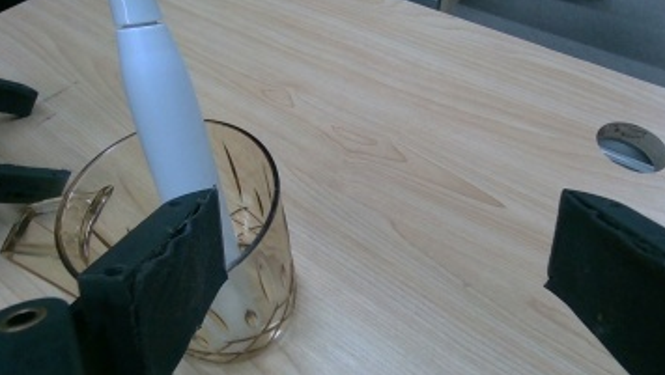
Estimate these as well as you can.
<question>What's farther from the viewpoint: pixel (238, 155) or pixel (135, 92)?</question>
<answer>Pixel (238, 155).</answer>
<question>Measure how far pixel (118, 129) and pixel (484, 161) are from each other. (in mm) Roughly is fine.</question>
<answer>Approx. 270 mm.</answer>
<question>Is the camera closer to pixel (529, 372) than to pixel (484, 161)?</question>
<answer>Yes.</answer>
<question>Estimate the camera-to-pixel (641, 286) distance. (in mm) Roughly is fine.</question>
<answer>Approx. 65 mm.</answer>
